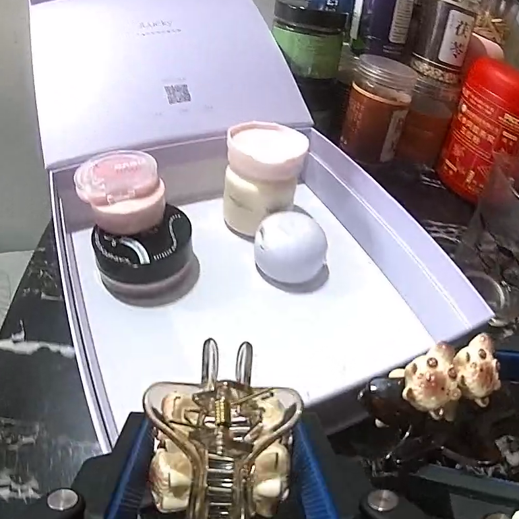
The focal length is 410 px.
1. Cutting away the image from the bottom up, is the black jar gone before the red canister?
Yes
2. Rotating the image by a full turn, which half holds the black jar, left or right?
Left
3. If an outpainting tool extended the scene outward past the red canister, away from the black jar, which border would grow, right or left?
Right
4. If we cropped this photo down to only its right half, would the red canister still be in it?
Yes
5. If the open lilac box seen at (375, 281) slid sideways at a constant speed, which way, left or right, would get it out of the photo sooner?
Right
